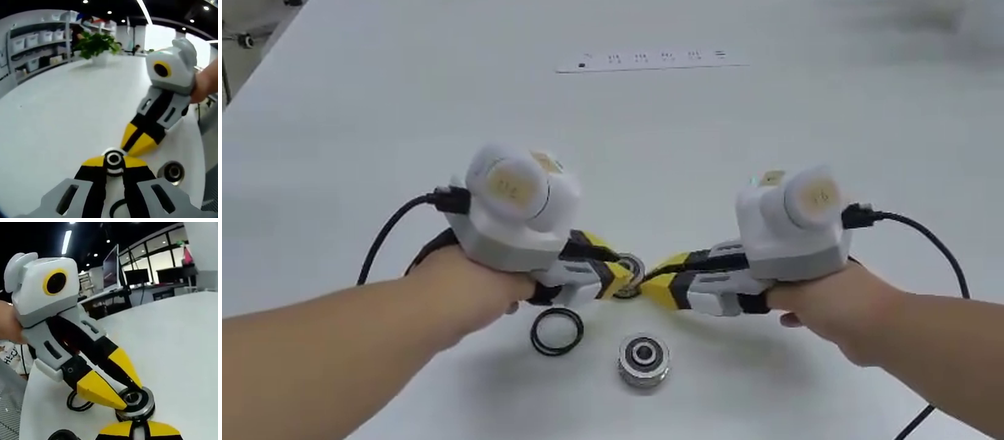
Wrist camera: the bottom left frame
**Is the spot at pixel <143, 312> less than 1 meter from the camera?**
yes

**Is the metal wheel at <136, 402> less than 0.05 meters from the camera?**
no

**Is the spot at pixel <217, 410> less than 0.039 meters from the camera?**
no

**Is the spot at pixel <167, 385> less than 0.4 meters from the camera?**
yes

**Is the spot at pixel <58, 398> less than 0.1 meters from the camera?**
no

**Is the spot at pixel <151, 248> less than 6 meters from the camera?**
yes

